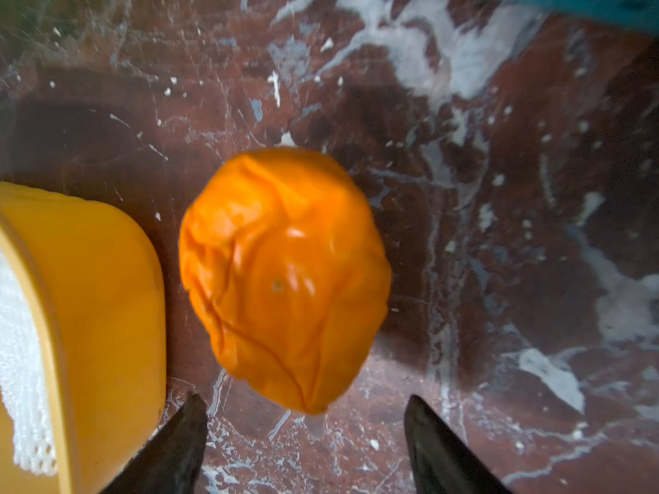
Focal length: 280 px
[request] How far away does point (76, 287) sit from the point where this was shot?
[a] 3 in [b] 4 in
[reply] b
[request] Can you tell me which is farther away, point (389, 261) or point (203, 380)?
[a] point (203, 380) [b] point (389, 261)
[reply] a
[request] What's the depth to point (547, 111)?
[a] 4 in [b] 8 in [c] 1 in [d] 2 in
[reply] a
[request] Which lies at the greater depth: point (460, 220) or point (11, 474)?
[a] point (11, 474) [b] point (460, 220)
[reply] a
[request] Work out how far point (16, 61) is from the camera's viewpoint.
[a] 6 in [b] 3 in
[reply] a
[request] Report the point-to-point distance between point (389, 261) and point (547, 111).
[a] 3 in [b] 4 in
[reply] a
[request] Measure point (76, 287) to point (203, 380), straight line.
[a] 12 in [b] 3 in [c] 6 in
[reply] b
